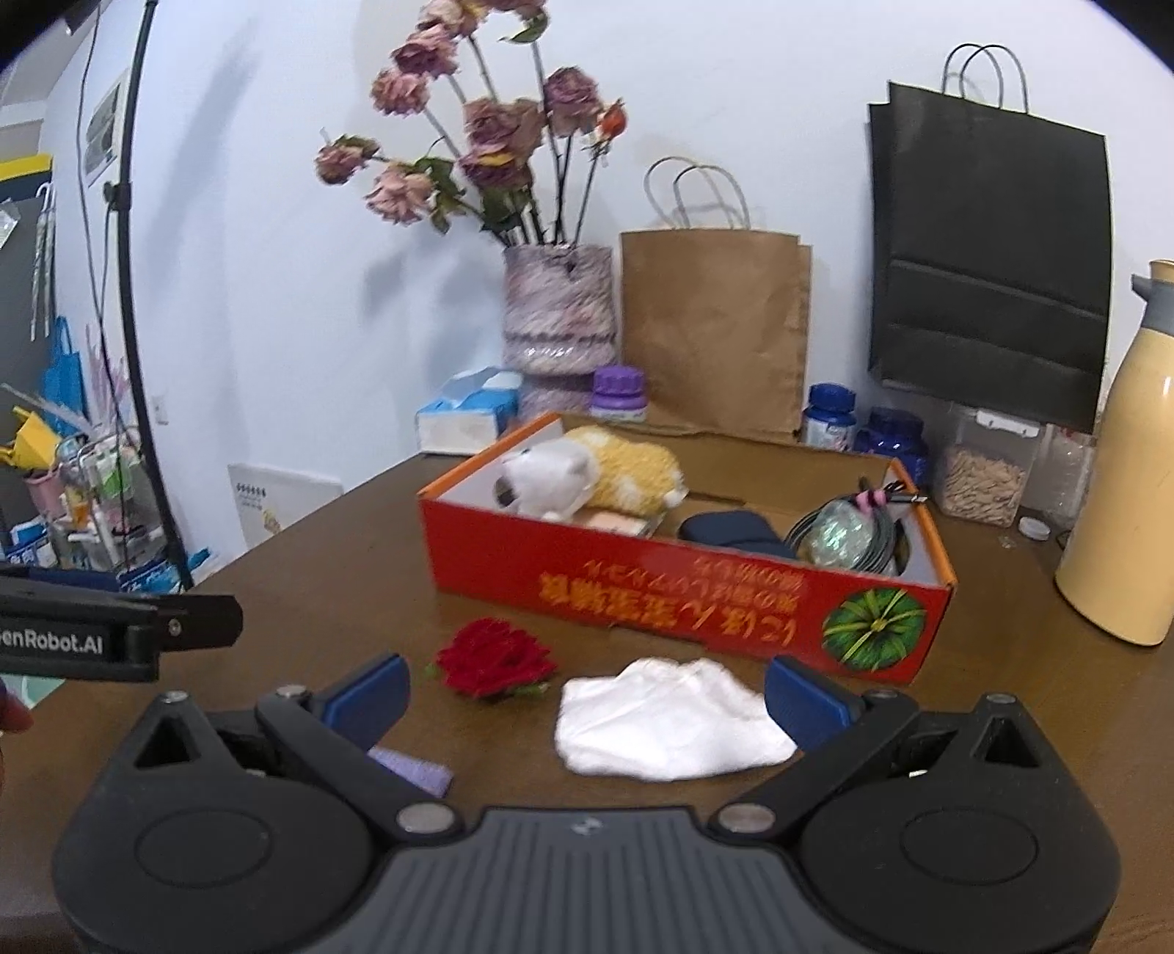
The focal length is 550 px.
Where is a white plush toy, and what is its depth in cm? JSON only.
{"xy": [552, 478], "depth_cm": 34.8}
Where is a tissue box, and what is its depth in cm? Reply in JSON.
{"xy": [475, 409], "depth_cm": 59.6}
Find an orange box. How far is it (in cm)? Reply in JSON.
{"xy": [850, 624], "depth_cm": 26.8}
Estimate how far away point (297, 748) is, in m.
0.066
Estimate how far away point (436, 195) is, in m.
0.492
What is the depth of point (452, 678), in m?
0.259
